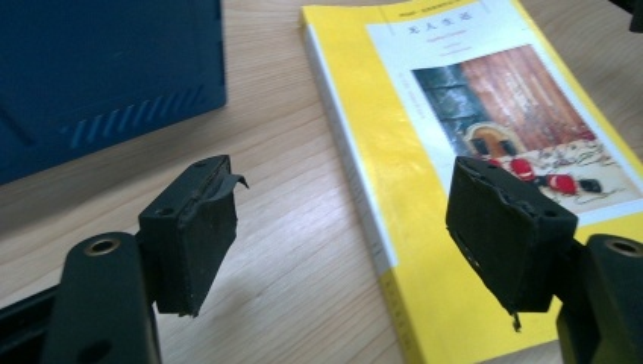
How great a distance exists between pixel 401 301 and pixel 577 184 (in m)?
0.113

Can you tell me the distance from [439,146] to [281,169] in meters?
0.083

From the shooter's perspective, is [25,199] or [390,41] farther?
[390,41]

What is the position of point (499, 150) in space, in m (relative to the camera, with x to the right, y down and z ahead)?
(0.095, -0.017, 0.175)

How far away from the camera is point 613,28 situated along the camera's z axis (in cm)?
33.3

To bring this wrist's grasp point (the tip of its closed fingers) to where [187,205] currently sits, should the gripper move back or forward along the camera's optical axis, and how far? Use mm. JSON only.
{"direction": "back", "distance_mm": 43}

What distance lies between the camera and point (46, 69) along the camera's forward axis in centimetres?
11.4

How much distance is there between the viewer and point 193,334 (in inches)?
4.78

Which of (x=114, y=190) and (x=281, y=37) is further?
(x=281, y=37)

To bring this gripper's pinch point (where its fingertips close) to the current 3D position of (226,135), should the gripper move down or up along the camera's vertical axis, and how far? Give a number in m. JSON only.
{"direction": "up", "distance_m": 0.026}

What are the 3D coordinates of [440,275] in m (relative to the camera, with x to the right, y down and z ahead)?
(0.050, 0.039, 0.137)

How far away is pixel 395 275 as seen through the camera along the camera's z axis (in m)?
0.136

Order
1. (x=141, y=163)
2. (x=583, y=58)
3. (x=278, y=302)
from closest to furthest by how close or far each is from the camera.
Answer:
(x=278, y=302), (x=141, y=163), (x=583, y=58)

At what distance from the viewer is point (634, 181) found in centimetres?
16.5

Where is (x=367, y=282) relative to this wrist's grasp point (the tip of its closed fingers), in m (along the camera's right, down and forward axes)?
(0.010, 0.042, 0.032)

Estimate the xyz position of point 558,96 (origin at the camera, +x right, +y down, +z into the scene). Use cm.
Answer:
(13.8, -5.0, 19.0)

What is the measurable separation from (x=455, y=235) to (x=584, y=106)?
157 millimetres

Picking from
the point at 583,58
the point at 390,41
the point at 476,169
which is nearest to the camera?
the point at 476,169

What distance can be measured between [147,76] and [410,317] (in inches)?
5.80

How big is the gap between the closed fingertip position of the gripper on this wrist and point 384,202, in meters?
0.045

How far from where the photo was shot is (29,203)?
0.135 metres

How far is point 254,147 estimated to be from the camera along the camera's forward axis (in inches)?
6.73

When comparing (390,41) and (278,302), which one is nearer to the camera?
(278,302)

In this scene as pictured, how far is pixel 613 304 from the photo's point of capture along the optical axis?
0.052 metres

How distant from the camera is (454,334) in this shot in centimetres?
12.7

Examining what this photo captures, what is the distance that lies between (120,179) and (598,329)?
17.0 centimetres

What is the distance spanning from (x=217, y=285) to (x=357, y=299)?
0.190ft
